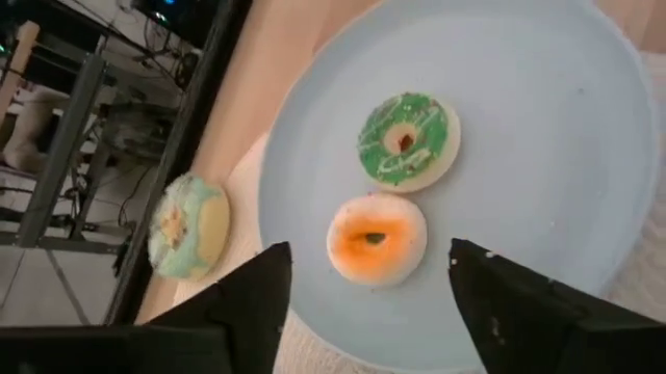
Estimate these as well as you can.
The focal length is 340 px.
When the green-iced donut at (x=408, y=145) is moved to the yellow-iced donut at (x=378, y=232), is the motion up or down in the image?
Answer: Down
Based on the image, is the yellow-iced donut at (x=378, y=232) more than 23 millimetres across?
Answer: Yes
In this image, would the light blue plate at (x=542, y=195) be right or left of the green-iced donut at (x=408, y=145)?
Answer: Right
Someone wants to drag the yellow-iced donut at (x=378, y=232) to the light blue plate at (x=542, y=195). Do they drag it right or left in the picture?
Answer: Right
